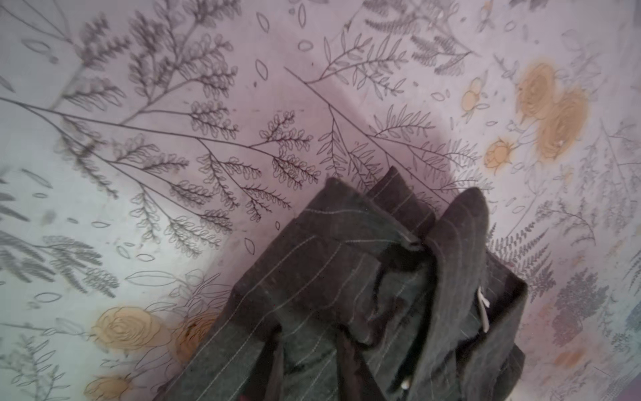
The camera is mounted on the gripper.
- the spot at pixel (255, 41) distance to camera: 3.3 inches
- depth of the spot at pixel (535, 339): 9.9 inches
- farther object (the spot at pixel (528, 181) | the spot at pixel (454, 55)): The spot at pixel (528, 181)
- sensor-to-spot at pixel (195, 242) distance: 4.1 inches
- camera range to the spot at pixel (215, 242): 4.2 inches
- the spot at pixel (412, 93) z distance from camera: 4.4 inches
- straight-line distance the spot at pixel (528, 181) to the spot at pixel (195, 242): 8.6 inches
